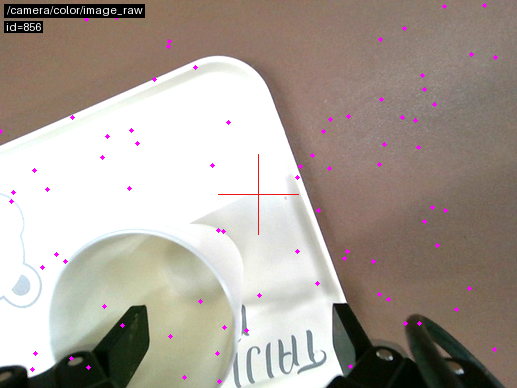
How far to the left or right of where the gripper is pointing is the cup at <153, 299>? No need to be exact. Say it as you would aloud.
five centimetres to the left
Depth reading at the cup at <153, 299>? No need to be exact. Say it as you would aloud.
nineteen centimetres
